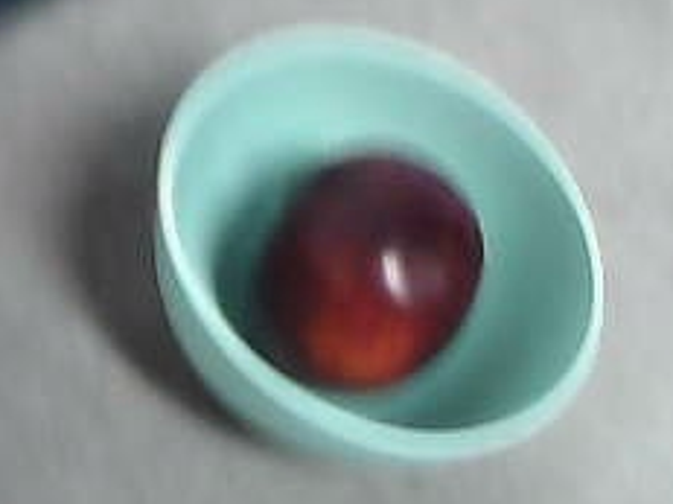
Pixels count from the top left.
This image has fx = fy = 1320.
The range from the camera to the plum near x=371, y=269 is 33 cm.
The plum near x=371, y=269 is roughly 5 cm across.
